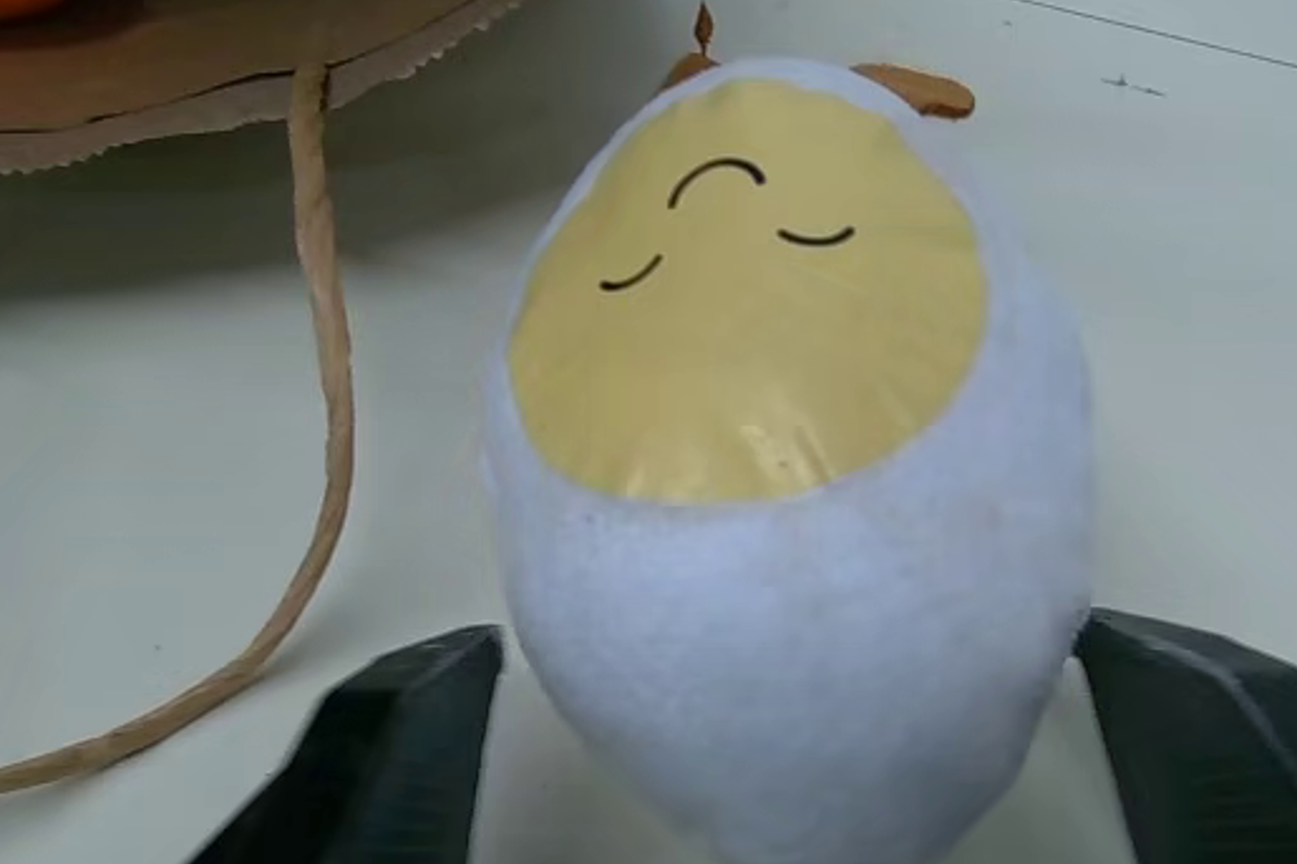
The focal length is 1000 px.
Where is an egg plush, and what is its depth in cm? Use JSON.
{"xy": [789, 457], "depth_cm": 7.9}
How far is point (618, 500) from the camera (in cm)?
8.3
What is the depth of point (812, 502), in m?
0.078
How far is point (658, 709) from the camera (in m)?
0.080
